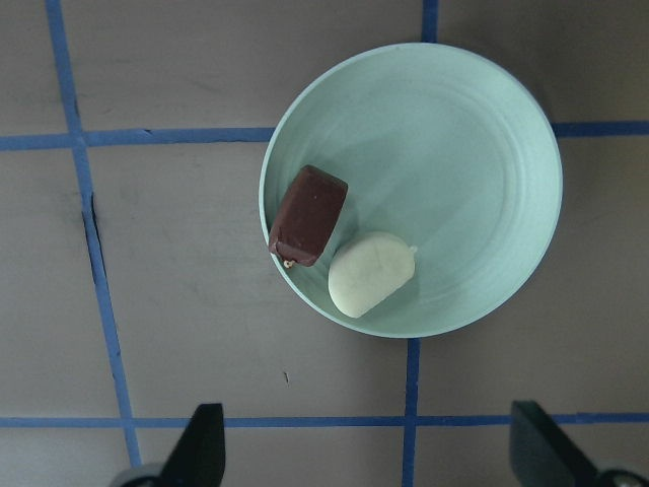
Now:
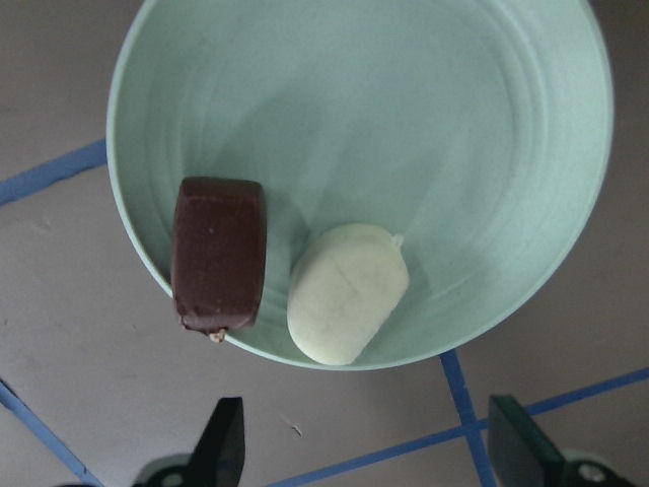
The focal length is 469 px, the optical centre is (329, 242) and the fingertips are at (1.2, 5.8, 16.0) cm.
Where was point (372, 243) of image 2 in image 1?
[399, 243]
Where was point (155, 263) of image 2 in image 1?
[264, 210]
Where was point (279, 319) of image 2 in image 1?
[316, 280]
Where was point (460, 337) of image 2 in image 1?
[429, 330]
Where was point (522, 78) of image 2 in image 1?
[514, 182]
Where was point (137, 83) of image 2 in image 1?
[306, 104]
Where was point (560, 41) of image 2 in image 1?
[539, 167]
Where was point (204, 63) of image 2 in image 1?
[341, 108]
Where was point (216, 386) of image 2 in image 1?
[247, 319]
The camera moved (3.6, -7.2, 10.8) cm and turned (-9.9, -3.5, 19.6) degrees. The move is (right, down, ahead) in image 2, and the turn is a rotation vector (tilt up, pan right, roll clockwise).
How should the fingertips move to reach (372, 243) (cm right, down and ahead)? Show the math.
Same point in image 1: (399, 243)
Lens distortion: small
Corrected for the turn = (399, 243) rotated by (9.9, 3.5, -19.6) degrees = (412, 133)
Disparity in y = 133 − 243 = -110 px
Pixels from centre = 133 − 242 = -109 px
Depth = (focal length × move down − pixels from centre × move ahead) ÷ disparity = (469 × (-7.2) − (-109) × 10.8) ÷ (-110) = (-3376.8 − (-1177.2)) ÷ (-110) = -2199.6 ÷ (-110) = 20.0 cm
Right of the camera = (x − centre x) × depth ÷ focal length = (372 − 329) × 20.0 ÷ 469 = 1.8 cm
Down from the camera = (y − centre y) × depth ÷ focal length = (243 − 242) × 20.0 ÷ 469 = 0.0 cm
From the fingertips = (right, down, depth) − fingertips = (1.8, 0.0, 20.0) − (1.2, 5.8, 16.0) = (0.6, -5.8, 4.0) cm
If I closed now, would that point be between the fingertips? no
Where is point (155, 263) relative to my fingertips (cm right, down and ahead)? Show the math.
Same point in image 1: (264, 210)
Lens distortion: small
Corrected for the turn = (264, 210) rotated by (9.9, 3.5, -19.6) degrees = (270, 148)
Disparity in x = 270 − 155 = 115 px
Pixels from centre = 270 − 329 = -59 px
Depth = (focal length × move right − pixels from centre × move ahead) ÷ disparity = (469 × 3.6 − (-59) × 10.8) ÷ 115 = (1688.4 − (-637.2)) ÷ 115 = 2325.6 ÷ 115 = 20.2 cm
Right of the camera = (x − centre x) × depth ÷ focal length = (155 − 329) × 20.2 ÷ 469 = -7.5 cm
Down from the camera = (y − centre y) × depth ÷ focal length = (263 − 242) × 20.2 ÷ 469 = 0.9 cm
From the fingertips = (right, down, depth) − fingertips = (-7.5, 0.9, 20.2) − (1.2, 5.8, 16.0) = (-8.7, -4.9, 4.2) cm
If I closed now, would that point be between the fingertips? no
